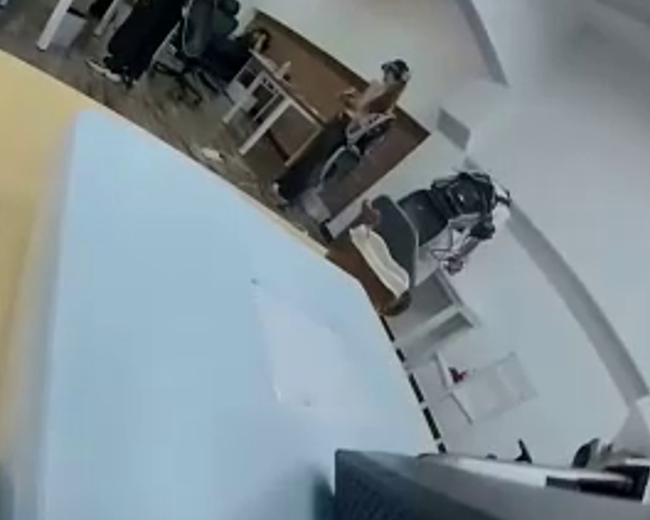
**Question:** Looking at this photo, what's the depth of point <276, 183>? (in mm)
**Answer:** 3891mm

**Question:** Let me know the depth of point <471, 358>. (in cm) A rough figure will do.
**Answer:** 314cm

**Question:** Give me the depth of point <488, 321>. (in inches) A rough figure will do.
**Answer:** 125in

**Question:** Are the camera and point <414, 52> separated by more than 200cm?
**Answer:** Yes

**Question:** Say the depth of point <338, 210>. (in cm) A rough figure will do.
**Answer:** 424cm

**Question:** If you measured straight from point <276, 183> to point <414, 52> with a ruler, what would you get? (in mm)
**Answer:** 2493mm

